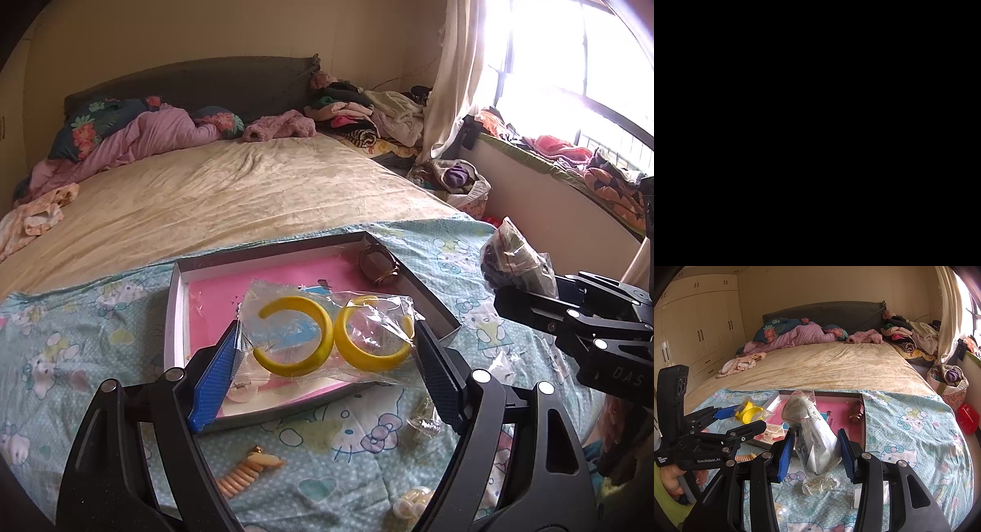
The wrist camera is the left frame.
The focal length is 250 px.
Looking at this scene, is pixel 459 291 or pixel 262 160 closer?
pixel 459 291

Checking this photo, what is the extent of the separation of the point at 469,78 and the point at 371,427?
1.954 meters

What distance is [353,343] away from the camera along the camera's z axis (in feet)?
0.318

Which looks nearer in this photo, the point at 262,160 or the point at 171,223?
the point at 171,223

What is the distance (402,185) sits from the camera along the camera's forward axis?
2.512 feet

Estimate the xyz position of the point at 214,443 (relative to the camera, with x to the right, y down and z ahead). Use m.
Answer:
(-0.097, 0.157, 0.159)

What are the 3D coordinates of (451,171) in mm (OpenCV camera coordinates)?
(795, -567, 1382)

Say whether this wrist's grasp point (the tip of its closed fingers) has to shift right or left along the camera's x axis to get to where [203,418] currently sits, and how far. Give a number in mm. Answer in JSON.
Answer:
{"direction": "left", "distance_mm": 38}

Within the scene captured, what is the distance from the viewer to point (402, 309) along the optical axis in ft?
0.367

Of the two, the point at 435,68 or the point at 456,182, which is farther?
the point at 435,68

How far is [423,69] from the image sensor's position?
5.265ft

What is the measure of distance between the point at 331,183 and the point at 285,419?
2.100ft

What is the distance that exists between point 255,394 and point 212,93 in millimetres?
1878

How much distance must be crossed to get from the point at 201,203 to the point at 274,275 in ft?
1.076

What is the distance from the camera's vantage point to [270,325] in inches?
3.94

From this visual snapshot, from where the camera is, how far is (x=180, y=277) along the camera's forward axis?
30.4 cm

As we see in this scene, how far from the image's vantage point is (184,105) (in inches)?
50.37

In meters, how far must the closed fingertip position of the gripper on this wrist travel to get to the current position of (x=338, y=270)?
0.247

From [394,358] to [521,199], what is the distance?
182.2 centimetres

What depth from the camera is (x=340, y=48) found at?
1.646 metres

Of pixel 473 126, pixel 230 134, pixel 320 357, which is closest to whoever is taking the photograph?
pixel 320 357

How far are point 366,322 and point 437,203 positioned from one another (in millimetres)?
663

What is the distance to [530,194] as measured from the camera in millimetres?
1218

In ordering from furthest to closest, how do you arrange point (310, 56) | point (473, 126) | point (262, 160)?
point (310, 56), point (473, 126), point (262, 160)

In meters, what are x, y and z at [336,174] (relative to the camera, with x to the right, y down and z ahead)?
(0.033, -0.279, 0.782)

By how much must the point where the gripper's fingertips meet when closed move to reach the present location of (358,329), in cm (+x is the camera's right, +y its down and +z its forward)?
(1.4, -0.6, -2.8)

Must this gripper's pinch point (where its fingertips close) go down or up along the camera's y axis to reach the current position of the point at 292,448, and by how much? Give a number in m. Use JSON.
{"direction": "down", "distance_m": 0.124}
